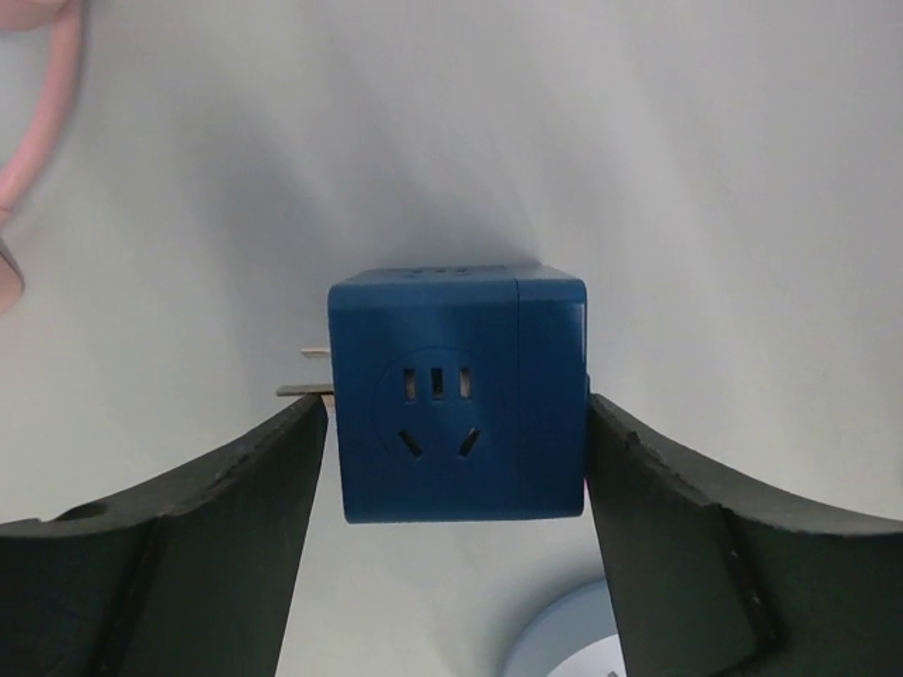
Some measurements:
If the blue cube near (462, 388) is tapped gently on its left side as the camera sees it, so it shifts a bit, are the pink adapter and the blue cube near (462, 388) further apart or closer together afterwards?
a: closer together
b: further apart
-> b: further apart
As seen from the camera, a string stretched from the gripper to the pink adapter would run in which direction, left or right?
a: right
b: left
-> b: left
